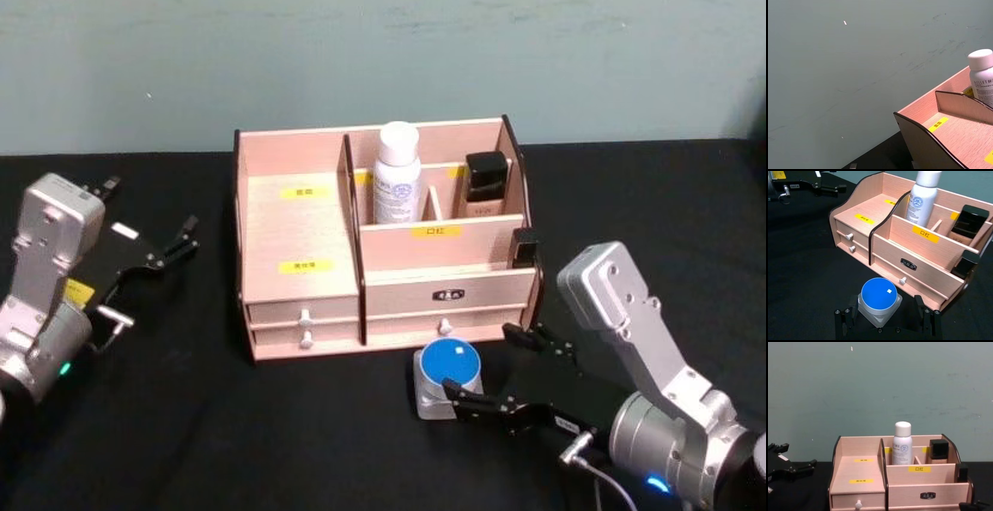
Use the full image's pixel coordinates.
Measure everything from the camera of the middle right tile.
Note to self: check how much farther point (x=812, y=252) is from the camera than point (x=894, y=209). Roughly 0.061 metres.
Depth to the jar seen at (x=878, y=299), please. Around 0.199 metres.
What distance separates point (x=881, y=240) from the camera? Around 0.241 metres.
